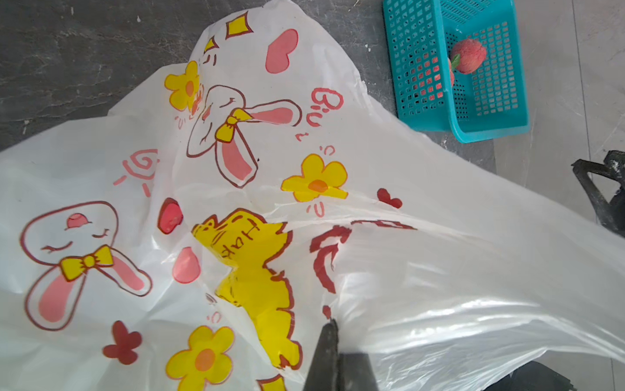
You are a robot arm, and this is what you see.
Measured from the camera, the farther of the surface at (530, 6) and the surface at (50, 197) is the surface at (530, 6).
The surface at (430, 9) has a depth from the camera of 341 mm.
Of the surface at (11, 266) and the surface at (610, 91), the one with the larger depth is the surface at (610, 91).
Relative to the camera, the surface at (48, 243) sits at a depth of 194 mm.
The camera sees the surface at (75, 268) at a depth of 201 mm.
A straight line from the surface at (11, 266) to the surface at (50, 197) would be 39 mm long.
